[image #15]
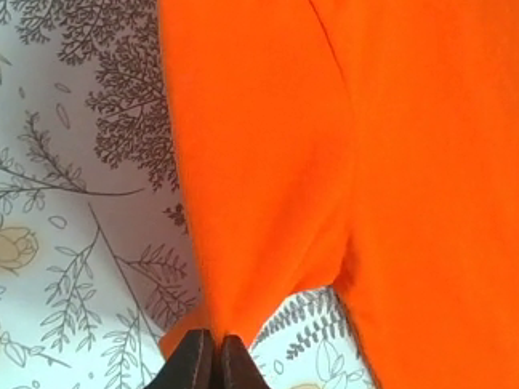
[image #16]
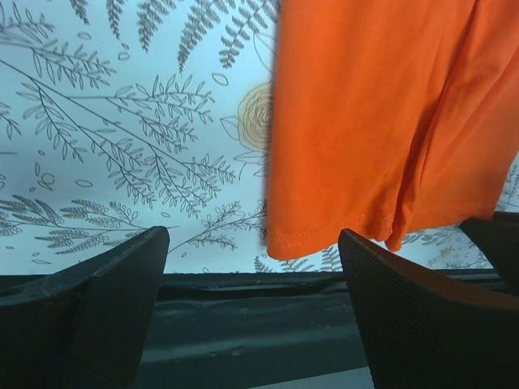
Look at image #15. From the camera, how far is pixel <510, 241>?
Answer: About 34.7 cm
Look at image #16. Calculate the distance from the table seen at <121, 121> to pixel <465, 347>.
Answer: About 15.8 cm
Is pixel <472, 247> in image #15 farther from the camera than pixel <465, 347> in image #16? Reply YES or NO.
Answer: YES
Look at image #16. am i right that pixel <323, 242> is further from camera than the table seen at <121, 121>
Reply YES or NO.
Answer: YES
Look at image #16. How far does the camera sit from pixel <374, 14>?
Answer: About 16.4 cm
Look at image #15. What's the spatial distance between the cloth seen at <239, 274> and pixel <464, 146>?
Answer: About 13.2 cm
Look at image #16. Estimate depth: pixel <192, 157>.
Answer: About 17.8 cm
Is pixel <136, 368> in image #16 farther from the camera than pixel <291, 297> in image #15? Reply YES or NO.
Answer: NO
